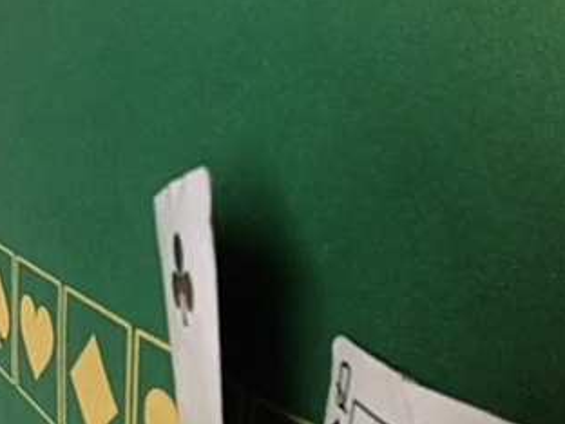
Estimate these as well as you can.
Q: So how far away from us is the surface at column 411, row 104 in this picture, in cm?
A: approx. 9.2 centimetres
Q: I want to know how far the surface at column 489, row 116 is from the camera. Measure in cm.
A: approx. 8.3 centimetres
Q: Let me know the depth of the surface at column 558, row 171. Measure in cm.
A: approx. 7.6 centimetres
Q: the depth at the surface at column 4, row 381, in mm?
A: approx. 233 millimetres
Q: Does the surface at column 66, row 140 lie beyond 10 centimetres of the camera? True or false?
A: true
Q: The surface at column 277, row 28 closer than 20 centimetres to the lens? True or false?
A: true
